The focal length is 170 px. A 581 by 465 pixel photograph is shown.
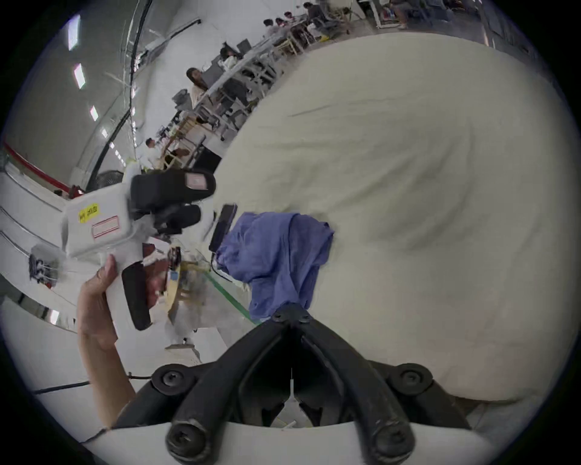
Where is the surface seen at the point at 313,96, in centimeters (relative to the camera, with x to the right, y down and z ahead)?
(8.0, -46.7, 46.4)

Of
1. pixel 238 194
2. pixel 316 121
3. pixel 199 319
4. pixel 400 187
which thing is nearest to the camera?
pixel 400 187

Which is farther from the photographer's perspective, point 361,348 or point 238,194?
point 238,194

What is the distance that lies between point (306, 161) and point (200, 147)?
158.0cm

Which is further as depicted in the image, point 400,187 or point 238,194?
point 238,194

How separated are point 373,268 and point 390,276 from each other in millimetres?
29

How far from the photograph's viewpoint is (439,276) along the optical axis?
0.557 feet

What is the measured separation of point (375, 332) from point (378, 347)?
0.03 meters

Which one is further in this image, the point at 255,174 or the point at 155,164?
the point at 155,164

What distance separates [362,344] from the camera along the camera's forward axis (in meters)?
0.20

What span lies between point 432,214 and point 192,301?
70.96 inches

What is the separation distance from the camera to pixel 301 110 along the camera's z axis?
47.3 centimetres

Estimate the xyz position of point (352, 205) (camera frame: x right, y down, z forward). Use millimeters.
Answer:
(106, -47, 282)

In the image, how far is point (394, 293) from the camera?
203 millimetres

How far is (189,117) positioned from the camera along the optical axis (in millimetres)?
2513

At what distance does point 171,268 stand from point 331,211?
121.6 cm

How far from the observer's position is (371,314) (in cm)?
21.2

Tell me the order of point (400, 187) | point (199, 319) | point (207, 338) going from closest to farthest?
1. point (400, 187)
2. point (207, 338)
3. point (199, 319)

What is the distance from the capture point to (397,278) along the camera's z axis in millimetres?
206

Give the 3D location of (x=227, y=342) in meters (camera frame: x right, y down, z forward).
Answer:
(-0.451, 0.781, 1.018)

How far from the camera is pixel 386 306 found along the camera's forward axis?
0.668 ft

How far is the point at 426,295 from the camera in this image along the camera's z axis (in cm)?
17.5

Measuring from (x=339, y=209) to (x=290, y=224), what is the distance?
0.09 meters
